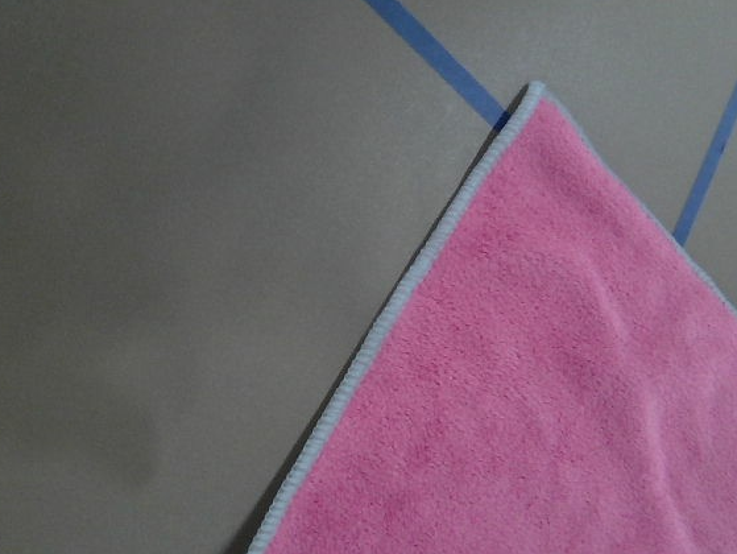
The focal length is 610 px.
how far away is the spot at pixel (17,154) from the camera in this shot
18 cm.
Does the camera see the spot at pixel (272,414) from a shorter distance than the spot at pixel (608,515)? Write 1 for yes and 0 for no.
1
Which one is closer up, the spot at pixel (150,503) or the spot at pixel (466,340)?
The spot at pixel (150,503).
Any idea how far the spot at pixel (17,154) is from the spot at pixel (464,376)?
17 cm.
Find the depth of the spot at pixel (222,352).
20 cm.
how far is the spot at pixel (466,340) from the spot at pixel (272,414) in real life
8 cm.
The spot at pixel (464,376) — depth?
24 cm.
